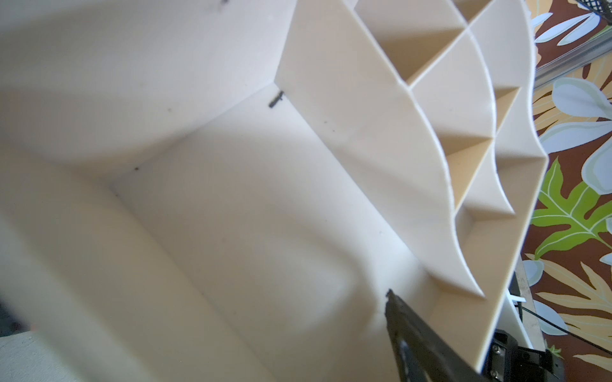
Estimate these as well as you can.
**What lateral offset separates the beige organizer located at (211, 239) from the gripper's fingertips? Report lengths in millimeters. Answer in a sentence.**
Measured sideways from the fingers, the position of the beige organizer is 36 mm to the left.

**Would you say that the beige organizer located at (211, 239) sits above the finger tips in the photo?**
Yes.

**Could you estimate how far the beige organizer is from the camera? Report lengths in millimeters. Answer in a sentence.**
The camera is separated from the beige organizer by 83 mm.

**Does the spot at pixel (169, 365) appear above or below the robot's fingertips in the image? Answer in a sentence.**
The spot at pixel (169, 365) appears below the robot's fingertips in the image.

